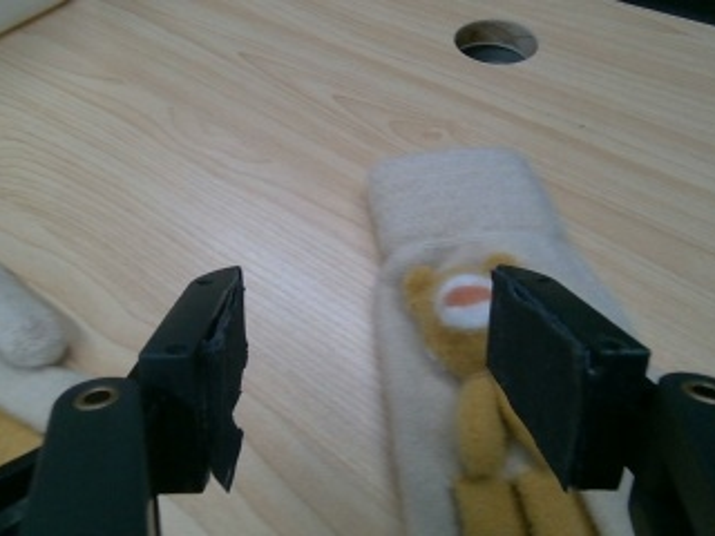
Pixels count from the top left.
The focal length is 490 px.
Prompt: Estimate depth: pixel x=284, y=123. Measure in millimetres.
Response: 261 mm

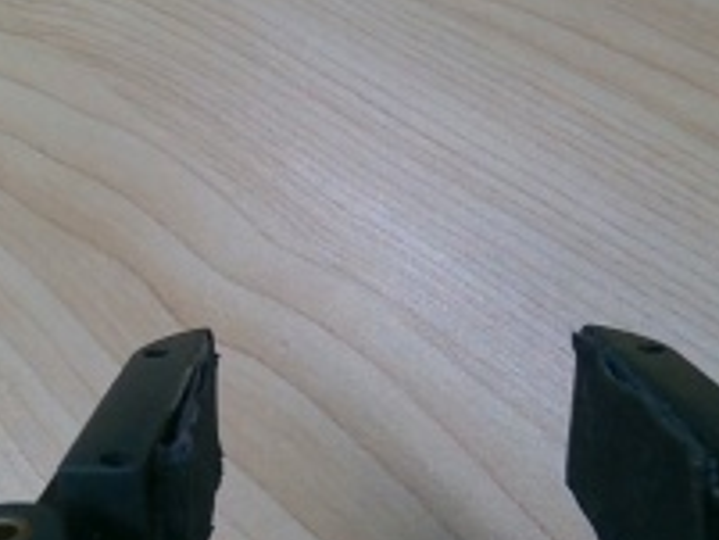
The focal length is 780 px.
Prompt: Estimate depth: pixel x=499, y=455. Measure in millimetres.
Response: 143 mm

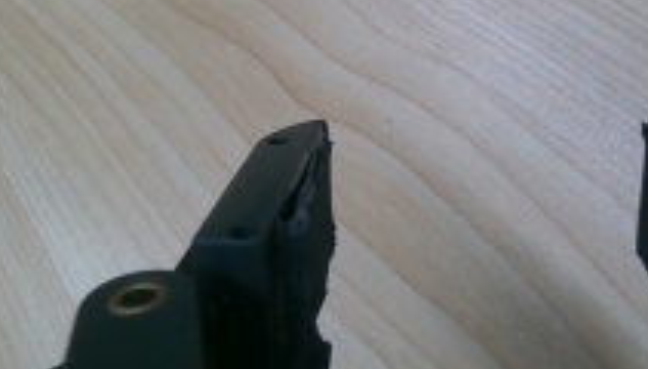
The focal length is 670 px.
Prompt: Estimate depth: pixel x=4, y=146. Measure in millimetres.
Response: 194 mm

